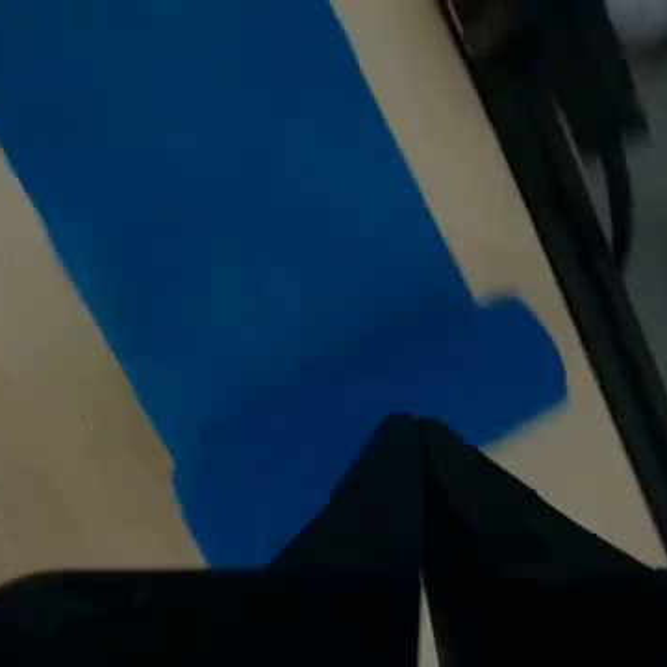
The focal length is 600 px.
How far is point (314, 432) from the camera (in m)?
0.18
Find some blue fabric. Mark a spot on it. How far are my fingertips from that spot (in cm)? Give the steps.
Where the fingertips would meet: pixel (419, 444), depth ≈ 11.0 cm
Blue fabric: pixel (184, 113), depth ≈ 16.9 cm
Ahead = object depth − fingertip depth = 16.9 − 11.0 = 5.9 cm
Right of the fingertips ≈ -6.1 cm
Down from the fingertips ≈ -8.3 cm
Total distance = √(ahead² + right² + down²) = √(5.9² + (-6.1)² + (-8.3)²) = 11.9 cm
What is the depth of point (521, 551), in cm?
6.1
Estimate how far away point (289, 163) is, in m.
0.17
